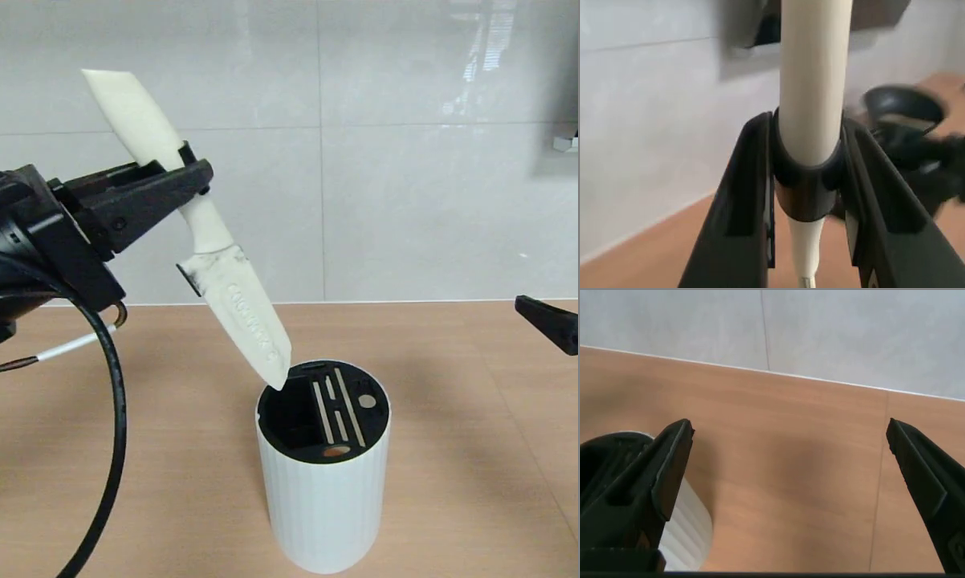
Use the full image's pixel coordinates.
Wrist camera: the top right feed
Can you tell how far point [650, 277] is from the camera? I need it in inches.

25.4 in, roughly.

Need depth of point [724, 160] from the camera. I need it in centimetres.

I'd say 87.6 cm.

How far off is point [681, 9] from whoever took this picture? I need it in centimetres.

It's about 67.8 cm away.

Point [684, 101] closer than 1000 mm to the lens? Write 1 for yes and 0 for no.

1

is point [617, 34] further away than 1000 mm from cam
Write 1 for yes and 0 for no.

0

